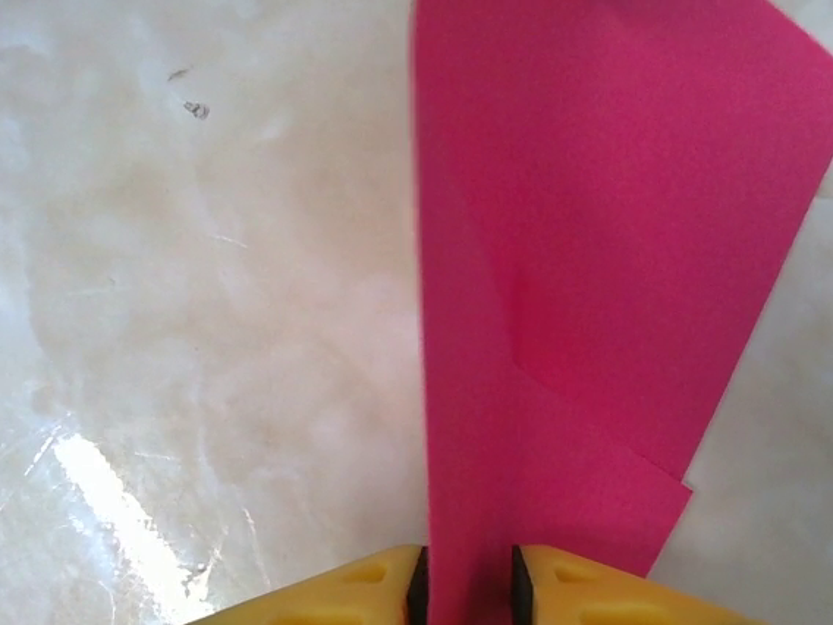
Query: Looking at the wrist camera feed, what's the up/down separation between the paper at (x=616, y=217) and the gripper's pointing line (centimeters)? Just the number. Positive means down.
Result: -4.7
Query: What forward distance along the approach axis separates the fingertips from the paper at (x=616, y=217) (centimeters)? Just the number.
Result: 4.9
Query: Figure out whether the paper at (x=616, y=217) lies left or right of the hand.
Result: right
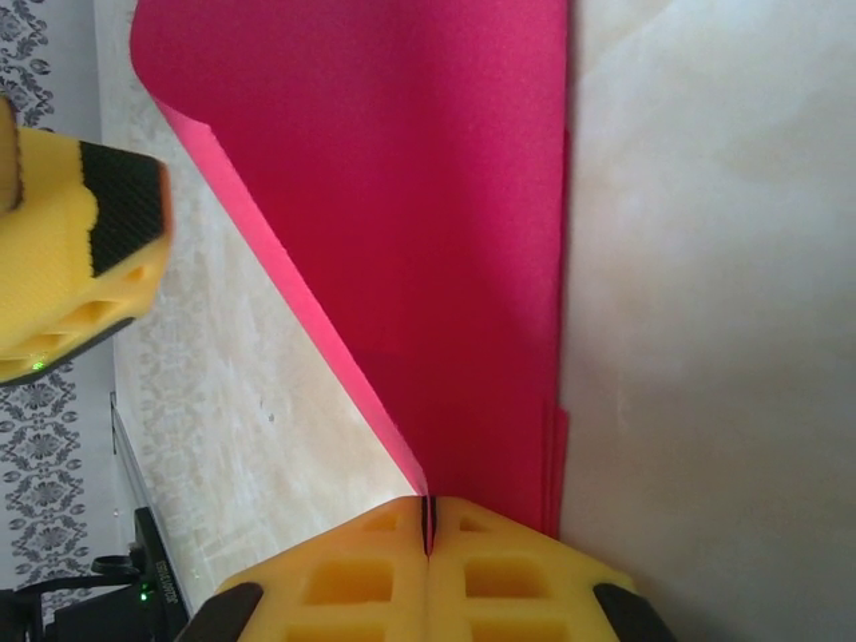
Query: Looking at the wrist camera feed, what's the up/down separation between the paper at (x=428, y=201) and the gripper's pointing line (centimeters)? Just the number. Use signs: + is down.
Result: -5.4
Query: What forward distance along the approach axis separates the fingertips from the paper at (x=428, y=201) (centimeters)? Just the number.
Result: 1.3
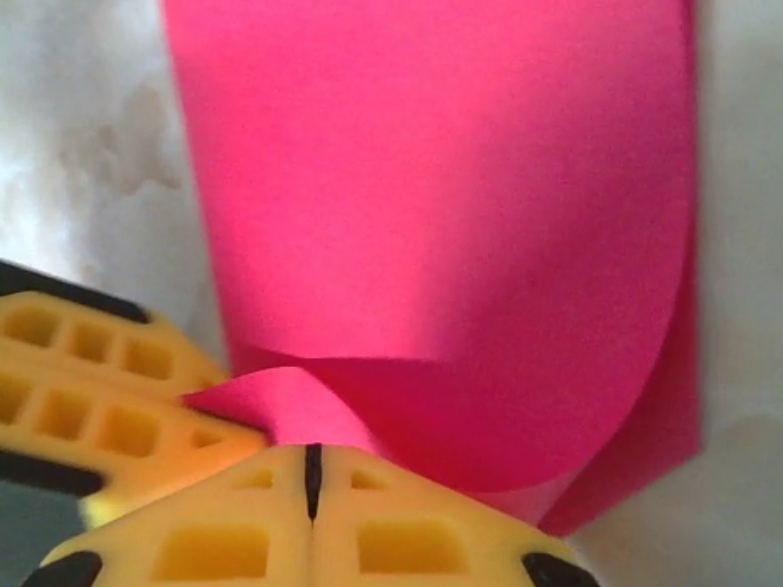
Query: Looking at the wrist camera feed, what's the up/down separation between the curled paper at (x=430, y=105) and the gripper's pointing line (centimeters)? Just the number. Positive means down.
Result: -4.7
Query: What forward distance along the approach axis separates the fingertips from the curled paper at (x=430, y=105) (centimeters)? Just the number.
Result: 2.6
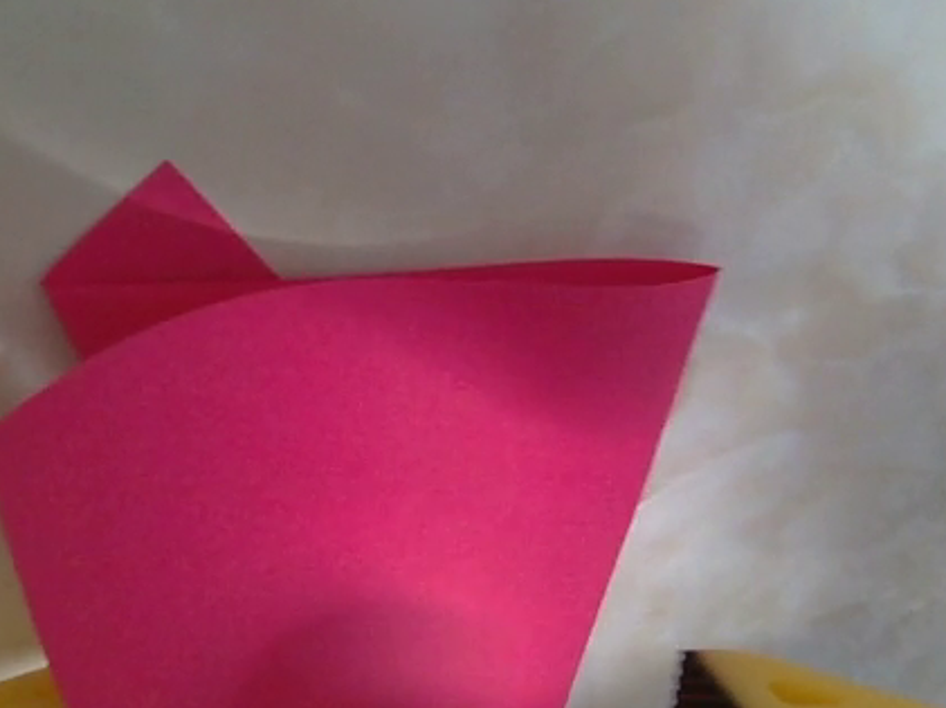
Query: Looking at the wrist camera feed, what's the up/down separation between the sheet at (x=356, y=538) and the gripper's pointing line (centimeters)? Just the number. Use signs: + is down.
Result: -1.5
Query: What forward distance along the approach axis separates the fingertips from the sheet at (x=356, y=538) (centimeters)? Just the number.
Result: 0.6
